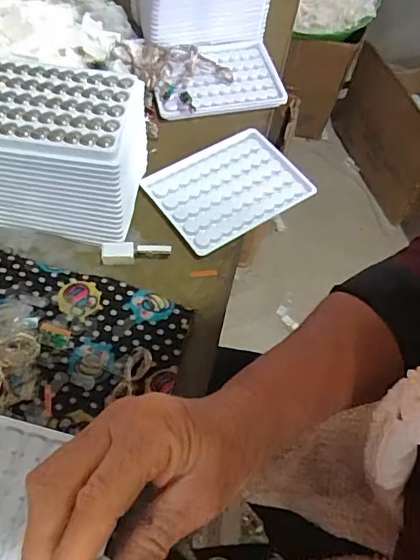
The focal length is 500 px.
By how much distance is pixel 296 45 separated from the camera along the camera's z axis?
1144 millimetres

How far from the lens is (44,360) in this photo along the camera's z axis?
0.348 m

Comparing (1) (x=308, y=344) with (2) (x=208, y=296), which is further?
(2) (x=208, y=296)

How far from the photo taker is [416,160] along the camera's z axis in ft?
4.432

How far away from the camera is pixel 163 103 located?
0.481 m

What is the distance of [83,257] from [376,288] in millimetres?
226

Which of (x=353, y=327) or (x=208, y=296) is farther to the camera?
(x=208, y=296)

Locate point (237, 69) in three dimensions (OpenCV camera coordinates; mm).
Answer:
(29, -221, 514)

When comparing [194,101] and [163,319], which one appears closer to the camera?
[163,319]

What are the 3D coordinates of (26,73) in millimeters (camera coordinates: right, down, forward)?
(-142, -159, 374)

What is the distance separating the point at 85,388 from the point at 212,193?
0.198m

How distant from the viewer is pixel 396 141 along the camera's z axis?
134.3 cm

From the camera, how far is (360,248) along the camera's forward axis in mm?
1270

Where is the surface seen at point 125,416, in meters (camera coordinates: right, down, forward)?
(-0.040, 0.064, 0.235)

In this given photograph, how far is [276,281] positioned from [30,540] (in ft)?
3.417

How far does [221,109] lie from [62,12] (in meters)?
0.176

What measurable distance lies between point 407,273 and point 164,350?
0.180 meters

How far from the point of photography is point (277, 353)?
32.3cm

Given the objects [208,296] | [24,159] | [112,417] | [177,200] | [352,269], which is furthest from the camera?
[352,269]

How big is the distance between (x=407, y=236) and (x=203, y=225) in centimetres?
101.1

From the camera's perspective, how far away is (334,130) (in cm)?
141.4

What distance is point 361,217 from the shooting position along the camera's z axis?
1.304m

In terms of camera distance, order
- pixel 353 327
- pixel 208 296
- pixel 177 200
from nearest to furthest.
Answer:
pixel 353 327, pixel 208 296, pixel 177 200
